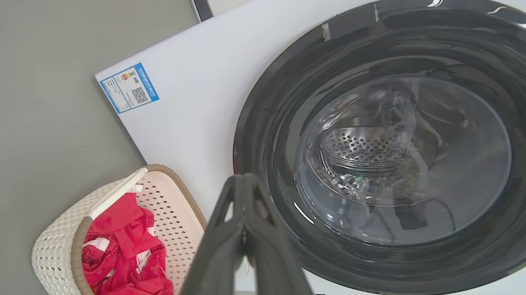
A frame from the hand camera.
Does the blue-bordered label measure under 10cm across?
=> Yep
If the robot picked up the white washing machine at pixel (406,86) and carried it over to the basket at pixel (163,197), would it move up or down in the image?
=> down
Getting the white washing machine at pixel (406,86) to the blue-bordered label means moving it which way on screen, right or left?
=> left
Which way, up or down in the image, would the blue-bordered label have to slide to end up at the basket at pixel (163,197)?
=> down
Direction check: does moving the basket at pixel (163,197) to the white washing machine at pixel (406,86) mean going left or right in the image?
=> right
